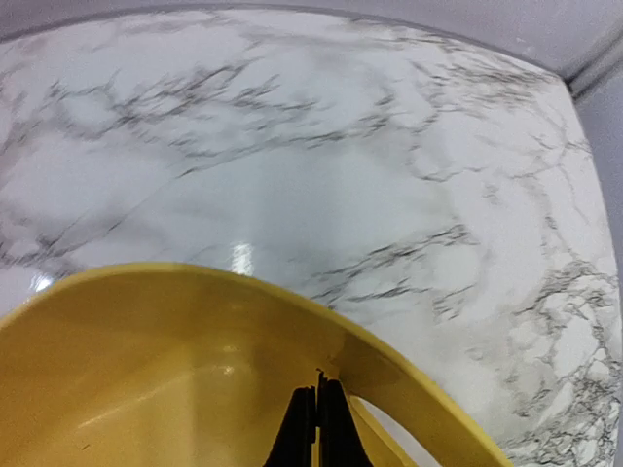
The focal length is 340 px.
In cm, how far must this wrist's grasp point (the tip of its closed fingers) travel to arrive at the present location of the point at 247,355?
6.1

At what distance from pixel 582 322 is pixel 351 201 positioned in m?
0.20

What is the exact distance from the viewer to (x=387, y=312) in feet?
0.56

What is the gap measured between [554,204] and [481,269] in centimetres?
9.7

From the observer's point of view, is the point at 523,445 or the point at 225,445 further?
the point at 523,445

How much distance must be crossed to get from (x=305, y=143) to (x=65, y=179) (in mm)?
150

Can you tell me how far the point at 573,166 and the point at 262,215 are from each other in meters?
0.26

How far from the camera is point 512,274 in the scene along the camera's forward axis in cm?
18.6

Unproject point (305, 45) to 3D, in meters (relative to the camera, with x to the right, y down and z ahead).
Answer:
(0.001, -0.133, 0.214)

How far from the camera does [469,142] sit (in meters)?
0.21

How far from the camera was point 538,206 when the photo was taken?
8.00 inches

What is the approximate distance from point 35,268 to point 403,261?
21.5cm

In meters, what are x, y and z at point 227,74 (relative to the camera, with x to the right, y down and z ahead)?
(-0.050, -0.103, 0.200)

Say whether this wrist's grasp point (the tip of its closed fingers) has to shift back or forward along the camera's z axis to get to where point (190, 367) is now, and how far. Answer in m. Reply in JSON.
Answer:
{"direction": "forward", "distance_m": 0.051}

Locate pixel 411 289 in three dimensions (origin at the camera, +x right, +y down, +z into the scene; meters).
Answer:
(0.059, 0.032, 0.176)

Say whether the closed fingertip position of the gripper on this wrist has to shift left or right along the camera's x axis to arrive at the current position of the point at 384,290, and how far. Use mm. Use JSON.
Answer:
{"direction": "right", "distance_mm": 42}

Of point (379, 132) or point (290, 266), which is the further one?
point (379, 132)

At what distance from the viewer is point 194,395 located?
0.465ft

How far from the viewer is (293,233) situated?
177 millimetres

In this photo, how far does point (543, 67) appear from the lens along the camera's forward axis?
258 millimetres

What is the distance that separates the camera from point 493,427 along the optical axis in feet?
0.52

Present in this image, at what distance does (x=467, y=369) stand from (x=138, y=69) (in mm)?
285

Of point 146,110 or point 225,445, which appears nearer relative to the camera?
point 225,445

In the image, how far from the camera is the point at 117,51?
198 mm

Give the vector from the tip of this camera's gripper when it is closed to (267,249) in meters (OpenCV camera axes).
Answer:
(-0.020, -0.042, 0.079)
